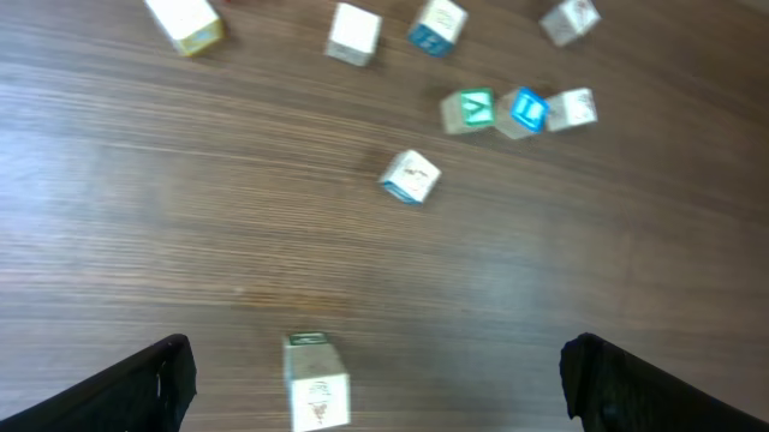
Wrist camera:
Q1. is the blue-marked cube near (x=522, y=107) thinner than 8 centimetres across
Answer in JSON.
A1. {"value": true}

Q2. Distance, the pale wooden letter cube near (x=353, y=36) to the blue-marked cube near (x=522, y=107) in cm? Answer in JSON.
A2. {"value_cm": 14.9}

